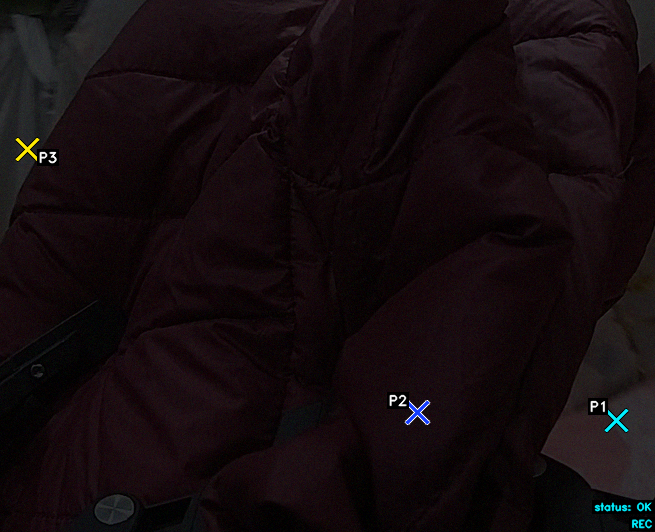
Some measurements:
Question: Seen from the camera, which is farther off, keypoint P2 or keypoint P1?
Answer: keypoint P1

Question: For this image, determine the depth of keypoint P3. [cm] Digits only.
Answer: 97.0

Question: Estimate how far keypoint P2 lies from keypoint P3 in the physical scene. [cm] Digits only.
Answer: 115.9

